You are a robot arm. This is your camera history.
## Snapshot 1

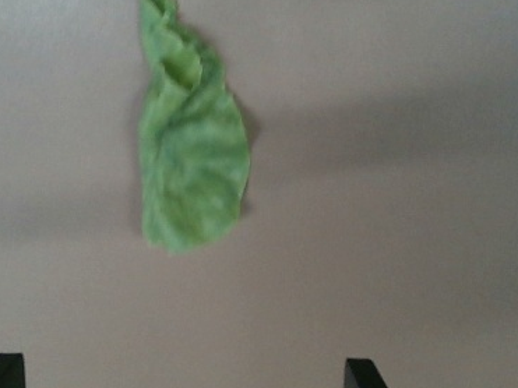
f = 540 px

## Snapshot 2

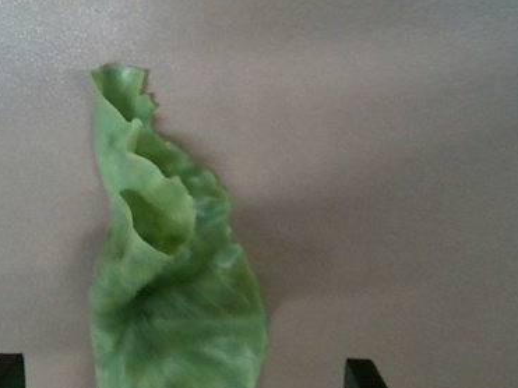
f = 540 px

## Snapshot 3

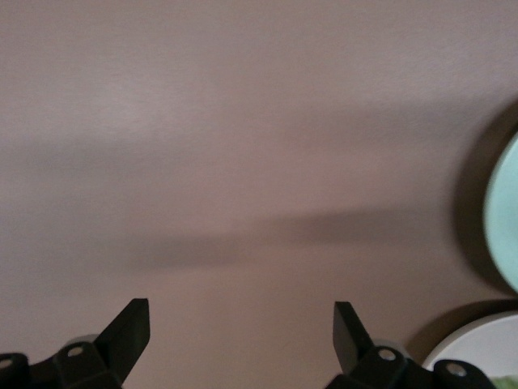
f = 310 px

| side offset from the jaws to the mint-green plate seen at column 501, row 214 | 8.0 inches to the right. |
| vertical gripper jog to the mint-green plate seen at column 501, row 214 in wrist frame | 1.6 inches up. |
